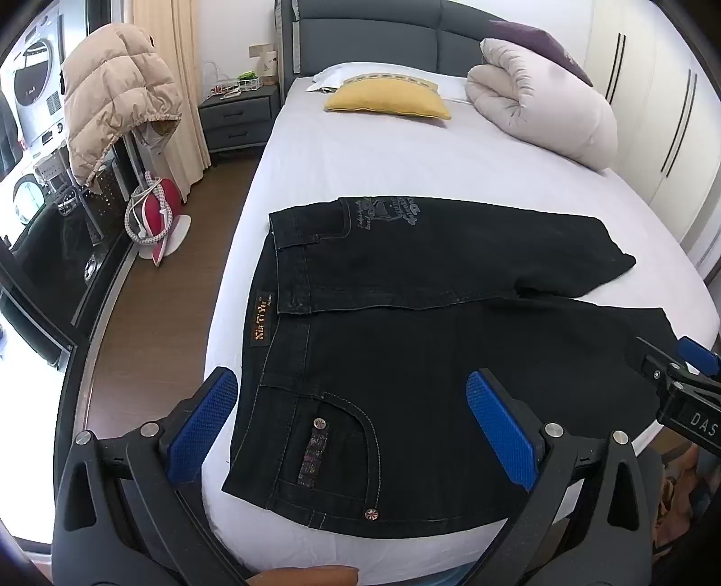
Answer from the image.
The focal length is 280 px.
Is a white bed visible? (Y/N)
Y
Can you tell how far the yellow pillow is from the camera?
around 83.3 cm
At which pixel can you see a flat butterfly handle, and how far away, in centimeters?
can't see any flat butterfly handle
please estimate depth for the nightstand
around 136.6 cm
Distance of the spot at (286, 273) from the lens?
around 38.8 cm
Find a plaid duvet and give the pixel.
can't see any plaid duvet
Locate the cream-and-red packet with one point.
not in frame
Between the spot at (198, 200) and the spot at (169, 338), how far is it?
around 87.5 cm
